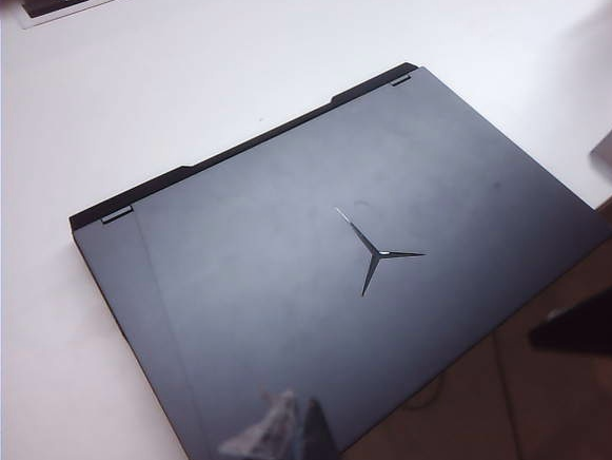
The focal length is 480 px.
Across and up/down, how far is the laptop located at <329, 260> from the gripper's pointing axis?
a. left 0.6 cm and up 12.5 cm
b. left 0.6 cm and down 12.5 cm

b

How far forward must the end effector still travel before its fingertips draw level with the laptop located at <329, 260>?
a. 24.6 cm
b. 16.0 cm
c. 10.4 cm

a

